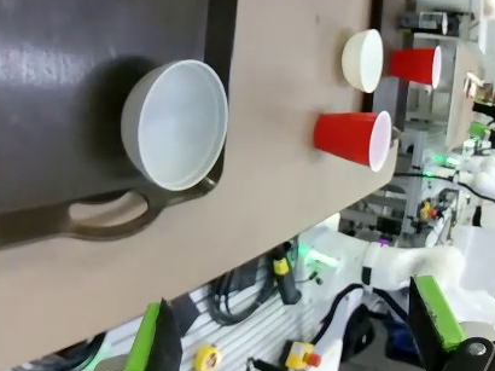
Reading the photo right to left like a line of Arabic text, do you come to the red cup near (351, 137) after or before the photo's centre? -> Before
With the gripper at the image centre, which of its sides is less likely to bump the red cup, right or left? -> Left
